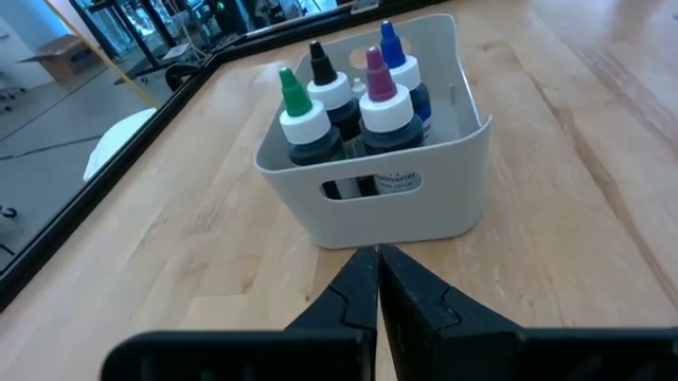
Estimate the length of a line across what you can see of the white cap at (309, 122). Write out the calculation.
True size ≈ 2.7 cm
Opposite edges: (283, 133), (326, 115)
Size in pixels = sqrt((326 - 283)^2 + (133 - 115)^2) = 47 px
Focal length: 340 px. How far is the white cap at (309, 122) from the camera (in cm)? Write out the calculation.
Distance = focal length * true size / size in pixels = 340 * 2.7 / 47 = 19.5 cm
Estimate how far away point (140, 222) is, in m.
0.354
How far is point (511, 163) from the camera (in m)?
0.258
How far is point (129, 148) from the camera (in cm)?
47.9
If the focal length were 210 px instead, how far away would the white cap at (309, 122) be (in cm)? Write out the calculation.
Distance = focal length * true size / size in pixels = 210 * 2.7 / 47 = 12.1 cm
